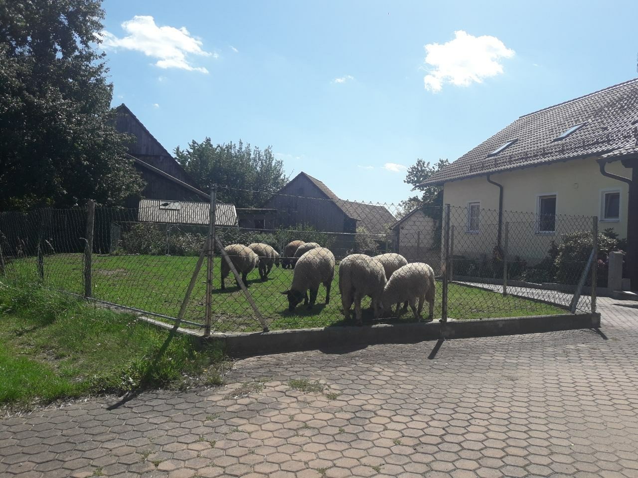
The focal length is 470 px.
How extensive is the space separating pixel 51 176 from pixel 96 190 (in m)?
2.68

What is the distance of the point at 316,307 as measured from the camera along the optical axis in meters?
8.36

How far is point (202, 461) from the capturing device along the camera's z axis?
3.20 m

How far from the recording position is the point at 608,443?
3521mm

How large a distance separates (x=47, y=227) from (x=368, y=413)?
754 centimetres

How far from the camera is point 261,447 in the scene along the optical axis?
11.2ft

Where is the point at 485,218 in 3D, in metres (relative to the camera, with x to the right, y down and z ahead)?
(6.67, -0.81, 18.95)

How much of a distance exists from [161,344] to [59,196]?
1792cm

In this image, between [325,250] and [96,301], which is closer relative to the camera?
[96,301]

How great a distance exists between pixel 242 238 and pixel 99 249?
10.6 meters

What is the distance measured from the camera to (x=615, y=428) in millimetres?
3801

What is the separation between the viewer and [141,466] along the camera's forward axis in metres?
3.14

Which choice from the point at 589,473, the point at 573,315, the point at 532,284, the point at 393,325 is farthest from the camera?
the point at 532,284

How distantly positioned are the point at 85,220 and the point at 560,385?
8226 mm

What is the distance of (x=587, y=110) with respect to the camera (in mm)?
18531

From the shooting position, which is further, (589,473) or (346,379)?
(346,379)

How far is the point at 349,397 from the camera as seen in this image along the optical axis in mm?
4387

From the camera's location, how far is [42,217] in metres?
8.69

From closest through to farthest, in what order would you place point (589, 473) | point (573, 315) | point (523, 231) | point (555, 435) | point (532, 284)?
point (589, 473) < point (555, 435) < point (573, 315) < point (532, 284) < point (523, 231)

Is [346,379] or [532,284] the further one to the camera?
[532,284]

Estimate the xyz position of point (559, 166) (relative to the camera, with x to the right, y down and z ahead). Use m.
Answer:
(8.10, -2.46, 15.91)

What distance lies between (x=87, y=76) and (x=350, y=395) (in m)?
24.5

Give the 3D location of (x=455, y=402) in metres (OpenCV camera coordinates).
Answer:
(1.25, 1.49, 4.32)
